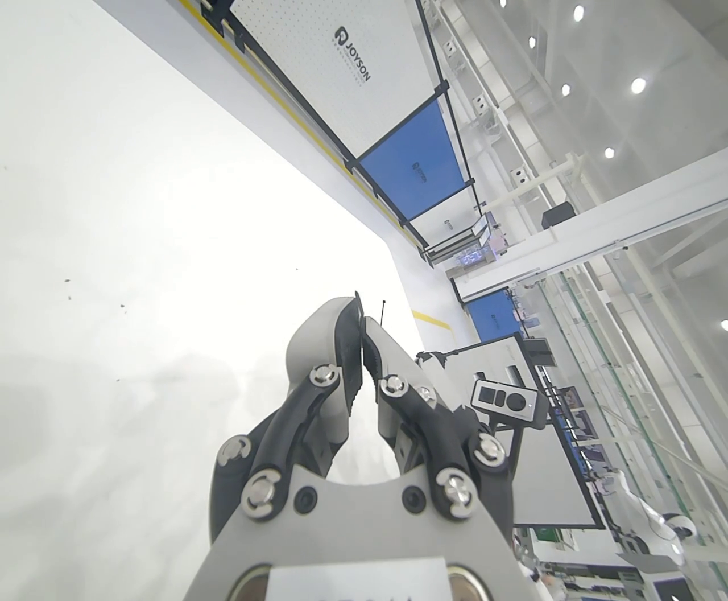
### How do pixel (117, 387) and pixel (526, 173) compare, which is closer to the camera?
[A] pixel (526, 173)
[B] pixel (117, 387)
[B]

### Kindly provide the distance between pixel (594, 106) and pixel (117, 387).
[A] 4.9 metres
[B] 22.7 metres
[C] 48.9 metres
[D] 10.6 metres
[A]

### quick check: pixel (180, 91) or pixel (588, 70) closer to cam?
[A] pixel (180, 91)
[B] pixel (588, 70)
[A]

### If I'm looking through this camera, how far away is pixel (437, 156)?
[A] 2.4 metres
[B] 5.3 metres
[A]

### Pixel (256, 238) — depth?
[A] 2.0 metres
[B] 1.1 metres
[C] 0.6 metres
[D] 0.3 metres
[D]

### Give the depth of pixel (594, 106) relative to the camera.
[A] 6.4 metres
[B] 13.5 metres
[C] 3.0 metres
[C]

